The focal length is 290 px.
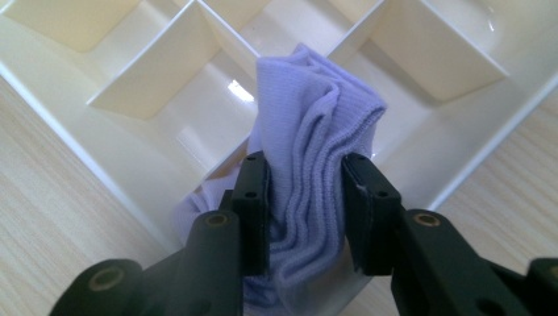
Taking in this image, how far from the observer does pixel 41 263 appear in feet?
0.543

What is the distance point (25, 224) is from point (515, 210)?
277 millimetres

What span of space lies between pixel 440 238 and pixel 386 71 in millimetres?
121

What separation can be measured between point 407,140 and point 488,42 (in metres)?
0.071

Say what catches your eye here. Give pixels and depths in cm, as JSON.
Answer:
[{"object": "folded lilac sock", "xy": [309, 150], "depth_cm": 9.3}, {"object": "cream divided organizer tray", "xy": [133, 86], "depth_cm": 13.0}]

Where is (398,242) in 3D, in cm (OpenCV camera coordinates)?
(3.0, 2.1, 7.1)

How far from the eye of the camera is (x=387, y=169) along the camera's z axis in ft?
0.488

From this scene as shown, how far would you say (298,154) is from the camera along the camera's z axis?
0.093 metres

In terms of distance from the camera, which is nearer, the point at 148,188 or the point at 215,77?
the point at 148,188

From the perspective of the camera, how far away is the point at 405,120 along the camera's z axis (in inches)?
6.19

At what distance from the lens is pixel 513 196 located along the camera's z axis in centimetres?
15.3

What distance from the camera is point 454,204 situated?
0.507ft

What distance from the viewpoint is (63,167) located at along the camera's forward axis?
16.8 cm

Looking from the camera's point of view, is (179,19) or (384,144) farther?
(384,144)

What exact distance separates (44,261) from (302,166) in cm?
17.2

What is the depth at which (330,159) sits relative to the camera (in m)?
0.093

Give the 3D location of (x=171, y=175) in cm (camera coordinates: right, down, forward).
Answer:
(-4.9, 0.8, 13.1)

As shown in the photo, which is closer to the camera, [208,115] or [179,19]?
[179,19]
